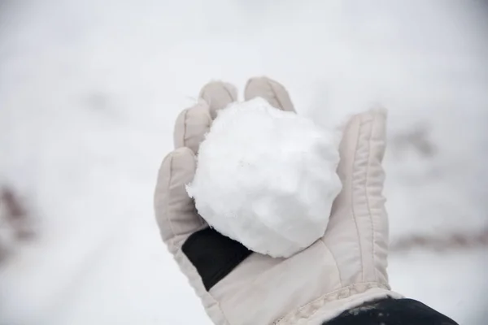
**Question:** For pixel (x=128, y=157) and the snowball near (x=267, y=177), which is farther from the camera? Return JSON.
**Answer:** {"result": "pixel (x=128, y=157)"}

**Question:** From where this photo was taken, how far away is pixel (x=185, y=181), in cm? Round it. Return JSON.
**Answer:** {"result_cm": 44}

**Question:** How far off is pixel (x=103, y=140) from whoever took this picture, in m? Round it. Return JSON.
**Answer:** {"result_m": 0.59}

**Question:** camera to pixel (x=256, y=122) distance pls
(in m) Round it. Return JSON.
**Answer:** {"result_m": 0.43}

